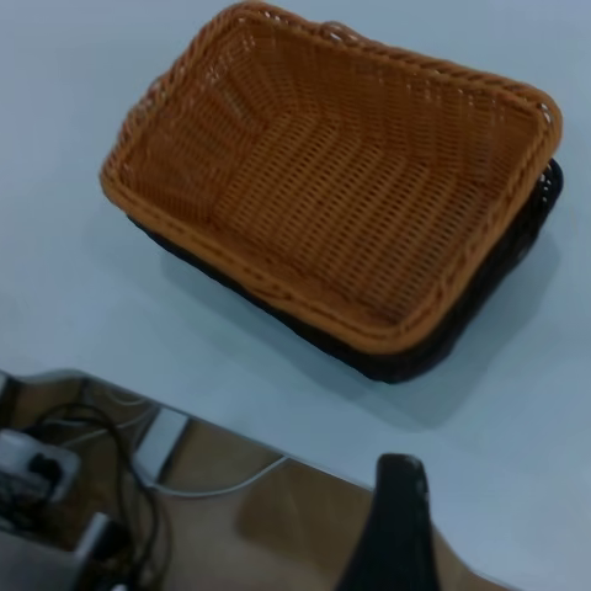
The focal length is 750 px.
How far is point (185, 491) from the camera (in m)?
1.44
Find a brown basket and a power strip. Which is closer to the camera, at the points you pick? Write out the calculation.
Brown basket: at (344, 185), depth ≈ 58.8 cm
Power strip: at (21, 474), depth ≈ 142.7 cm
Compare the depths: 58.8 < 142.7
Closer: brown basket
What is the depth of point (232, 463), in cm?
143.7
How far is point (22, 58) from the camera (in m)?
0.82
